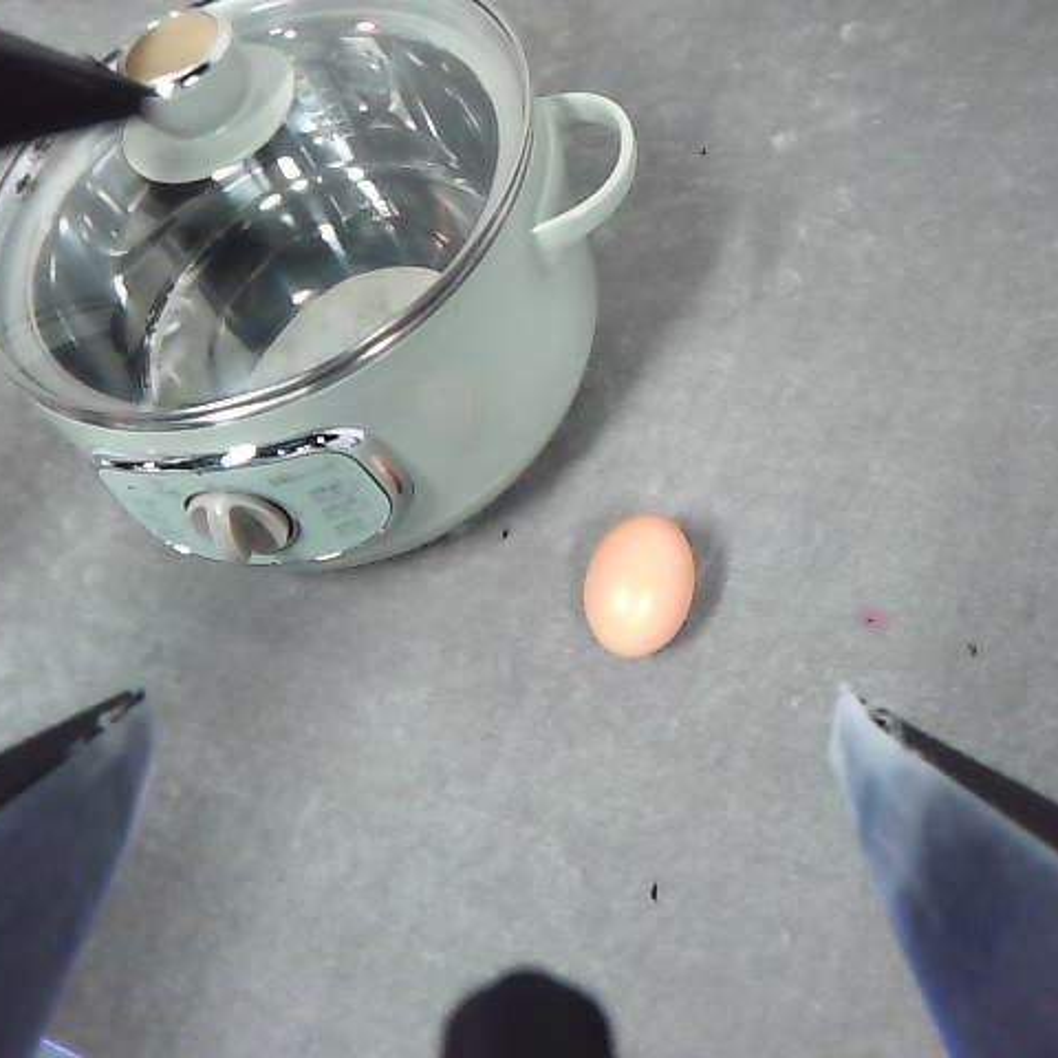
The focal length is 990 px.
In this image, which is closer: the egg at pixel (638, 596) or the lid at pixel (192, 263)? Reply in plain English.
Comparing the egg at pixel (638, 596) and the lid at pixel (192, 263), the smaller distance from the camera belongs to the egg.
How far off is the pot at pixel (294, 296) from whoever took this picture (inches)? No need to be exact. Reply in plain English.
The depth of the pot at pixel (294, 296) is 20 inches.
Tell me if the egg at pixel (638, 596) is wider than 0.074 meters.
No
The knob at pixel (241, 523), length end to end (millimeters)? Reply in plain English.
The real-world length of the knob at pixel (241, 523) comes to approximately 39 millimeters.
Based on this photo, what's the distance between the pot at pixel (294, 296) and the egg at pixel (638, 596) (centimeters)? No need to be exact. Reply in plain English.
A straight line from the pot at pixel (294, 296) to the egg at pixel (638, 596) would be 24 centimeters long.
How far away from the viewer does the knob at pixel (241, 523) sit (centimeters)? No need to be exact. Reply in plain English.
Measured from the camera, the knob at pixel (241, 523) is 37 centimeters away.
